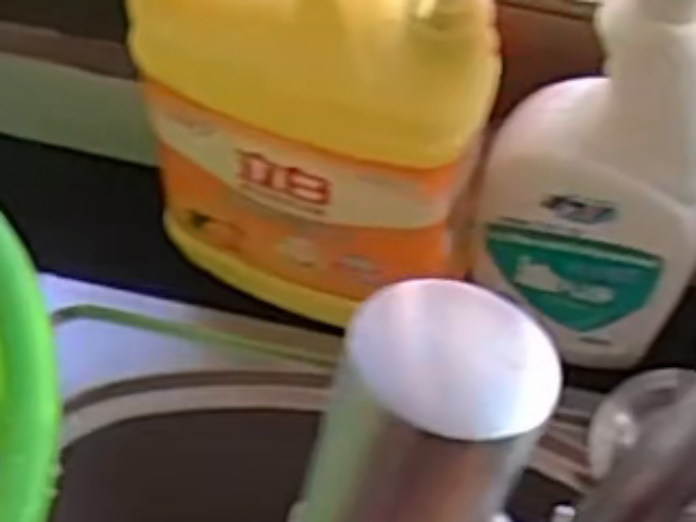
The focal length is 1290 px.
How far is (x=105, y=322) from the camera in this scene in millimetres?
632

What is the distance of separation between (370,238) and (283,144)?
58mm

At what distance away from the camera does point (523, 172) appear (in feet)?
1.805

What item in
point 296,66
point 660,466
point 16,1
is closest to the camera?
point 660,466

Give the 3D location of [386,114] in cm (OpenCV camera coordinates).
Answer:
(1.5, -5.7, 50.5)

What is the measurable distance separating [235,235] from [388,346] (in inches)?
10.62

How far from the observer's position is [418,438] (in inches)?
13.09

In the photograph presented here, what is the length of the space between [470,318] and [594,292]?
0.250 meters

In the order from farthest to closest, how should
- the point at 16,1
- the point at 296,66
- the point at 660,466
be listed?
the point at 16,1 > the point at 296,66 > the point at 660,466

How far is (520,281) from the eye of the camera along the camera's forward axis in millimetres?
586

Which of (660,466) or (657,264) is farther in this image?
(657,264)

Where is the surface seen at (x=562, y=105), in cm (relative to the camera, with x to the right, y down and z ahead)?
(8.9, -6.5, 53.9)

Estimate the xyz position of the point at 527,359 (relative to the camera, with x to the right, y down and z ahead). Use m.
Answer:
(0.048, 0.026, 0.338)

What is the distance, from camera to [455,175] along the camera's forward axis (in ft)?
1.769

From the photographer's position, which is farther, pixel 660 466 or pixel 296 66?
pixel 296 66

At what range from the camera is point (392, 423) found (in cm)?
33.1

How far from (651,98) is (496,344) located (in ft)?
0.604

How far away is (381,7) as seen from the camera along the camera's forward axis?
18.96 inches

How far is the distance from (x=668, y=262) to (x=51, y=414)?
26.7 cm

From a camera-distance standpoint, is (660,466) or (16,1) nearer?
(660,466)

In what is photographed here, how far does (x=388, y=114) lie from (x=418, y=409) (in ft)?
0.650

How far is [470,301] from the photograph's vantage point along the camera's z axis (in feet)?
1.125

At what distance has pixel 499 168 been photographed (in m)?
0.559
